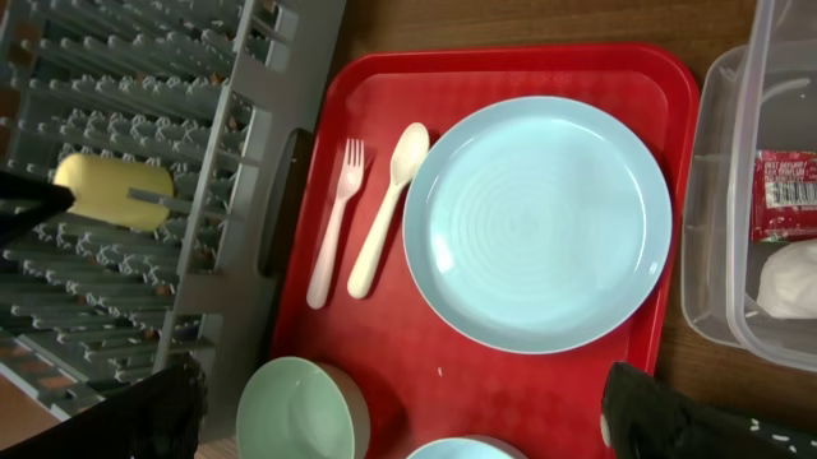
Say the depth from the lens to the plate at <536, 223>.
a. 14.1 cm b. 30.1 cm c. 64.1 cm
b.
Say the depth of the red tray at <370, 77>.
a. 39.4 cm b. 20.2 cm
a.
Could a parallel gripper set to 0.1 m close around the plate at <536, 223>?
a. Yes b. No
b.
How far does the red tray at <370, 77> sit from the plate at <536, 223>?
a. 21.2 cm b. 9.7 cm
a.
